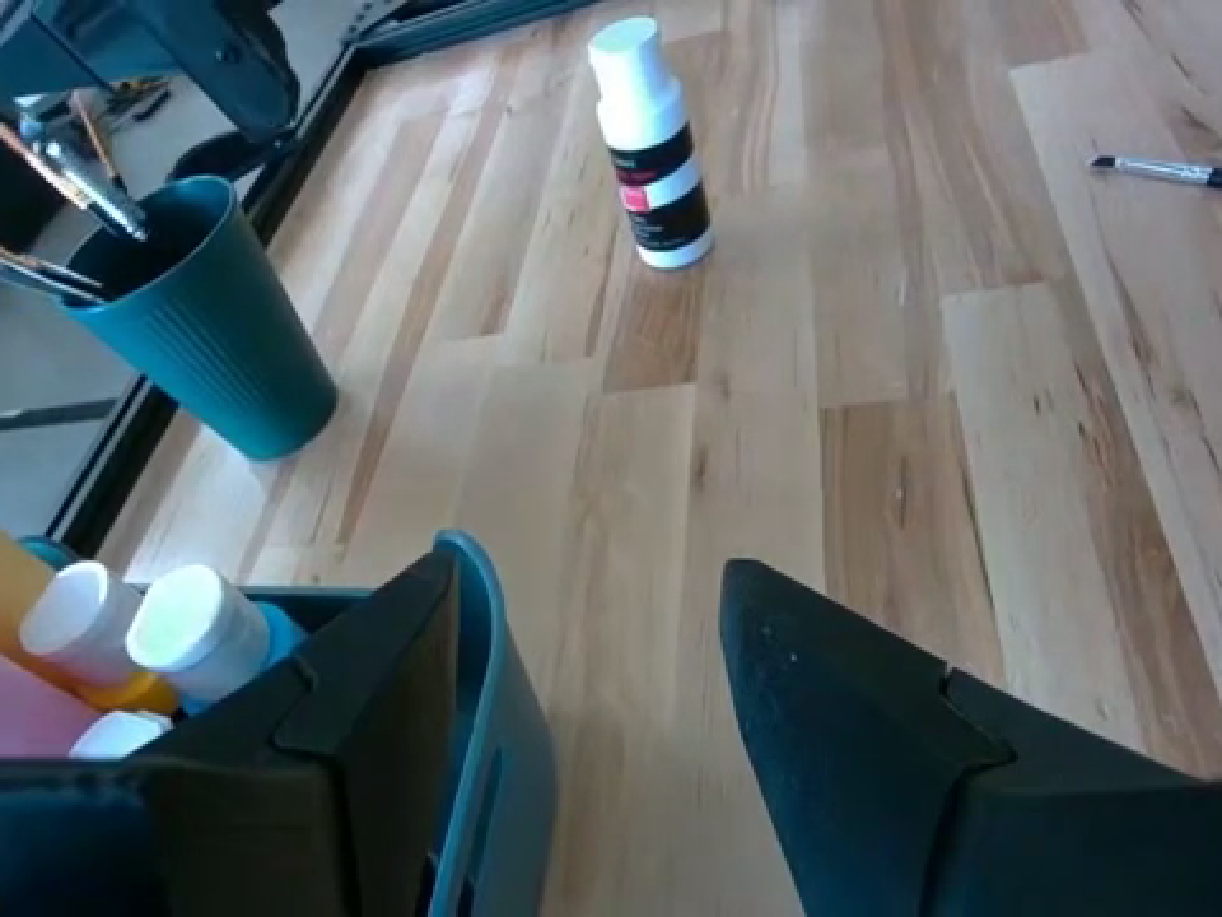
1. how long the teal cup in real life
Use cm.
Approx. 10.4 cm
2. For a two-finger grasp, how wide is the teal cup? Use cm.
Approx. 6.7 cm
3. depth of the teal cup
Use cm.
Approx. 32.0 cm
